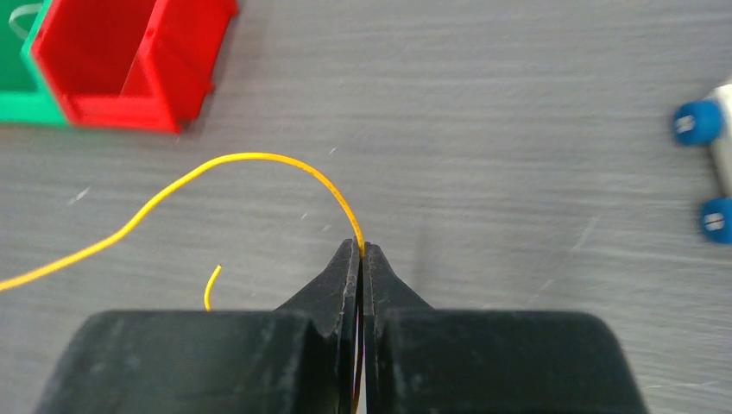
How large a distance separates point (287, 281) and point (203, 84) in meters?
0.199

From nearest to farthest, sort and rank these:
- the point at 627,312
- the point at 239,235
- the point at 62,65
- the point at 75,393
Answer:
the point at 75,393, the point at 627,312, the point at 239,235, the point at 62,65

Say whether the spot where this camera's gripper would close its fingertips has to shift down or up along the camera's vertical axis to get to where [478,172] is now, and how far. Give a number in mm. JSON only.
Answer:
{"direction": "up", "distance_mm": 43}

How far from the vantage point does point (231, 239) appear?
11.91 inches

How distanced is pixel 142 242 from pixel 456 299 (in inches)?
10.49

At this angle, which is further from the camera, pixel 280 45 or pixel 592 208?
pixel 280 45

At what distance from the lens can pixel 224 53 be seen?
36.4 cm

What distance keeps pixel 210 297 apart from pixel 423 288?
16.6cm

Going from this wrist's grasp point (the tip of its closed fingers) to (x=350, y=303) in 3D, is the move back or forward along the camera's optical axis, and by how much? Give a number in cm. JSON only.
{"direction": "back", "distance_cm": 5.9}

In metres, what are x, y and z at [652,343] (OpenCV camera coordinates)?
(0.167, 0.080, 0.217)

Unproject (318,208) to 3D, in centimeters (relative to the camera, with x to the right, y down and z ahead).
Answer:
(-3.8, 0.0, 29.2)

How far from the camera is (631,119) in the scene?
0.843 feet

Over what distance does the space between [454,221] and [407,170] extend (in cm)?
5.3

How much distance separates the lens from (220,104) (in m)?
0.346

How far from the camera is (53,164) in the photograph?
1.230 feet

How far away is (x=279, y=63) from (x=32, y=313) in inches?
12.33

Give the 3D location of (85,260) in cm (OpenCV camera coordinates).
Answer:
(-25.3, 4.7, 33.0)

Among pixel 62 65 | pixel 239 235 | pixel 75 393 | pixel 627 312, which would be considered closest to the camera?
pixel 75 393

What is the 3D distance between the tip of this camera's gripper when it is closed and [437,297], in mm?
123

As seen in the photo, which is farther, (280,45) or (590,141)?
(280,45)

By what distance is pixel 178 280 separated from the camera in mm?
303

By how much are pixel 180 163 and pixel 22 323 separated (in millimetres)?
196

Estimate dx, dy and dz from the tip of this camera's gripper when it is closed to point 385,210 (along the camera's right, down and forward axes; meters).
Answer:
(0.016, -0.016, 0.130)

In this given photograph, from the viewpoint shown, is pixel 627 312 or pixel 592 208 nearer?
pixel 627 312

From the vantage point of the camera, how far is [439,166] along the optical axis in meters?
0.279

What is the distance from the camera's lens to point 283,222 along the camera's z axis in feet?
0.971

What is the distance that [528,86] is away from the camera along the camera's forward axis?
282 millimetres
